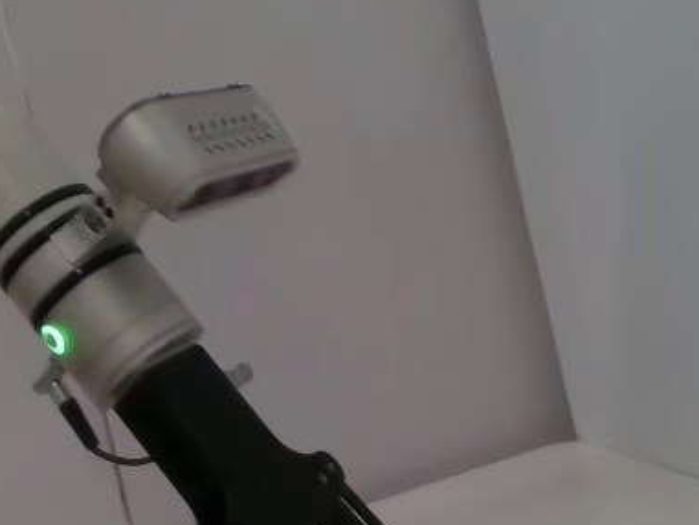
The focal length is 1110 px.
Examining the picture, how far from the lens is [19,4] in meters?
0.817

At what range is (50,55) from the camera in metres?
0.828

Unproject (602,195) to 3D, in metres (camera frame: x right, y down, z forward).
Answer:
(0.190, -0.051, 0.840)

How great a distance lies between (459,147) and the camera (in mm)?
967

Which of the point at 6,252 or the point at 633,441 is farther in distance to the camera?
the point at 633,441

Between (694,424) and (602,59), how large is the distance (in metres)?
0.270

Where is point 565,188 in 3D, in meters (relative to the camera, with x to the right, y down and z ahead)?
(0.172, -0.059, 0.886)

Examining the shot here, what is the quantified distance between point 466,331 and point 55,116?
1.301 ft

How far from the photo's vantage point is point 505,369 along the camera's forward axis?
1000mm

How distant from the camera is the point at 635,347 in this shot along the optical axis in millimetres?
857

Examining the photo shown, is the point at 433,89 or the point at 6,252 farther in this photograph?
the point at 433,89

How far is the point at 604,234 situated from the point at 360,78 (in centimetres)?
24.0

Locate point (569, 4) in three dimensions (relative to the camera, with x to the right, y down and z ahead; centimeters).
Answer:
(16.0, -18.8, 80.9)

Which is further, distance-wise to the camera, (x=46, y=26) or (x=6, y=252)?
(x=46, y=26)

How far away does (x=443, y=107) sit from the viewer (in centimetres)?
95.8

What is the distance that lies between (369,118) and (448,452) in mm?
302

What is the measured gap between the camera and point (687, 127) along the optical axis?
72.4 cm

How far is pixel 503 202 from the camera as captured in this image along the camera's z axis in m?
0.986

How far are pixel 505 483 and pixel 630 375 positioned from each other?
0.142m

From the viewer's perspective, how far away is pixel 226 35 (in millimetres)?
880

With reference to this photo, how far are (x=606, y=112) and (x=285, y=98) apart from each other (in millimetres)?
259
